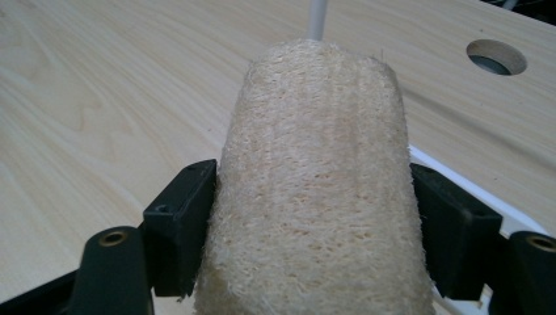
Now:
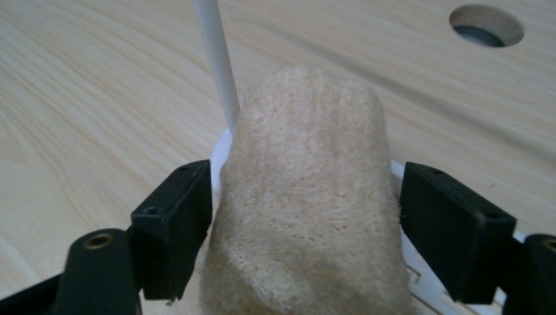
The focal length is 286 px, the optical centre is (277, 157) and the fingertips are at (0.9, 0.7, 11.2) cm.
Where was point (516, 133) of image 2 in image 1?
[516, 141]
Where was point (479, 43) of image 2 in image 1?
[489, 71]
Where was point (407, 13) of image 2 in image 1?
[431, 42]
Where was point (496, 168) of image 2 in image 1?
[499, 166]
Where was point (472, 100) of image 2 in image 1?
[482, 114]
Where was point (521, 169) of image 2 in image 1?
[519, 169]
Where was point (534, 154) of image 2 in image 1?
[529, 158]
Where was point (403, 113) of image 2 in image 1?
[427, 120]
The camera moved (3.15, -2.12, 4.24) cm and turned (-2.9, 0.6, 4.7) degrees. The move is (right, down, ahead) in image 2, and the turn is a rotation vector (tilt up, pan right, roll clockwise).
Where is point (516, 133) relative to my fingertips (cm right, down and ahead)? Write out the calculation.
In image 1: (516, 141)
Lens distortion: small
Corrected for the turn = (516, 141) rotated by (2.9, -0.6, -4.7) degrees = (510, 107)
Parallax in y = 107 − 133 = -26 px
Pixels from centre = 107 − 157 = -50 px
Depth = (focal length × move down − pixels from centre × move ahead) ÷ parallax = (286 × (-2.12) − (-50) × 4.24) ÷ (-26) = (-606.32 − (-212)) ÷ (-26) = -394.32 ÷ (-26) = 15.2 cm
Right of the camera = (x − centre x) × depth ÷ focal length = (516 − 277) × 15.2 ÷ 286 = 12.7 cm
Down from the camera = (y − centre y) × depth ÷ focal length = (133 − 157) × 15.2 ÷ 286 = -1.3 cm
Offset = (right, down, depth) − fingertips = (12.7, -1.3, 15.2) − (0.9, 0.7, 11.2) = (11.8, -2.0, 4.0) cm
Between the fingers? no
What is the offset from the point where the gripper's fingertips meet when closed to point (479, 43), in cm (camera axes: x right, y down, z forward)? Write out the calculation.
In image 1: (489, 71)
Lens distortion: small
Corrected for the turn = (489, 71) rotated by (2.9, -0.6, -4.7) degrees = (480, 38)
Parallax in y = 38 − 43 = -5 px, too small to triangulate
Depth ≈ 21.4 cm
Right of the camera ≈ 15.3 cm
Down from the camera ≈ -8.6 cm
Offset = (right, down, depth) − fingertips = (15.3, -8.6, 21.4) − (0.9, 0.7, 11.2) = (14.4, -9.3, 10.2) cm
Between the fingers? no
